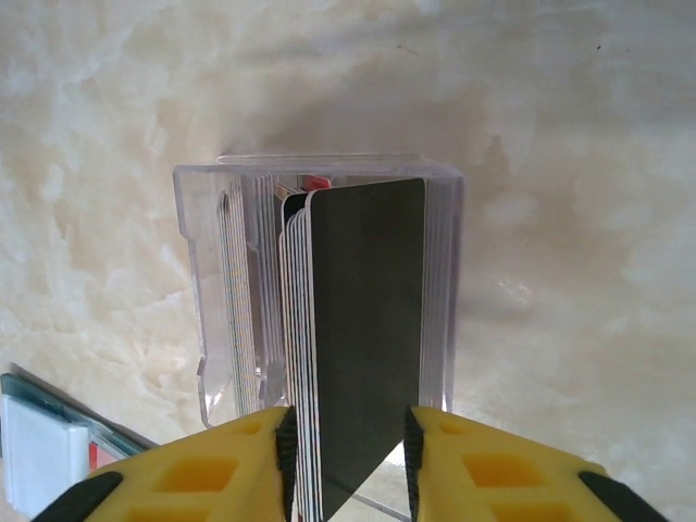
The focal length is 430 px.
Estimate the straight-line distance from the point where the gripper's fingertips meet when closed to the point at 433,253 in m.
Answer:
0.087

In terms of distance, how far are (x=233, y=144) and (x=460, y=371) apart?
137mm

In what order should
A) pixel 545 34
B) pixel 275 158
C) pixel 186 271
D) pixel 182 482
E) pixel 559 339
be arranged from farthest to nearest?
pixel 186 271, pixel 275 158, pixel 559 339, pixel 545 34, pixel 182 482

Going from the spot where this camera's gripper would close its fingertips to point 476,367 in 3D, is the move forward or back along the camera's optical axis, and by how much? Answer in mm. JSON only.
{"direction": "forward", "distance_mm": 78}

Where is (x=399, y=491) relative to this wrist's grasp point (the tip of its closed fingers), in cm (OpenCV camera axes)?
(2.4, 7.1, 10.7)

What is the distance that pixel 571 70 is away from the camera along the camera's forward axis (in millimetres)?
135

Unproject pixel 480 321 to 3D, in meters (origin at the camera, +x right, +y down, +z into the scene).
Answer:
(0.051, 0.022, 0.166)

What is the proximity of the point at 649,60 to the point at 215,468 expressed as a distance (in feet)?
0.518

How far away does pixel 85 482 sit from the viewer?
0.061m

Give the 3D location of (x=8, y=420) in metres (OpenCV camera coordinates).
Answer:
(-0.231, 0.105, 0.287)

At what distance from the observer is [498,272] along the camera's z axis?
159mm

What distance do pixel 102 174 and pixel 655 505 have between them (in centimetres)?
28.6

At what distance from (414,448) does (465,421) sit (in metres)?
0.011

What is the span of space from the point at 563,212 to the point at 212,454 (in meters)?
0.132

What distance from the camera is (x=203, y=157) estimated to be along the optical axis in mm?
195

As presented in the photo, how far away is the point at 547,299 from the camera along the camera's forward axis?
155 millimetres

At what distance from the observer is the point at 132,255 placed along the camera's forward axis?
227 millimetres

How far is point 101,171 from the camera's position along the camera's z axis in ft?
0.724

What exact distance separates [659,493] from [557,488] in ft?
0.463

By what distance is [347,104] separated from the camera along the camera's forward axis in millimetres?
165

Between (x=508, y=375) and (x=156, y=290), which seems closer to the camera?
(x=508, y=375)

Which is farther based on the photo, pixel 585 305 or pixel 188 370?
pixel 188 370

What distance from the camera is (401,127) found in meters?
0.159

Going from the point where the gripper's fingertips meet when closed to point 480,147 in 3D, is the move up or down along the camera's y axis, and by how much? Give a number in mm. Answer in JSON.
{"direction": "up", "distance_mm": 77}

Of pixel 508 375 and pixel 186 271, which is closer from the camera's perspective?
pixel 508 375

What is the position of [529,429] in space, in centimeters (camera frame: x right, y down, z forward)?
(7.2, 6.5, 16.9)

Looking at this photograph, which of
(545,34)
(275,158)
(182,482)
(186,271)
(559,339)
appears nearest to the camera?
(182,482)
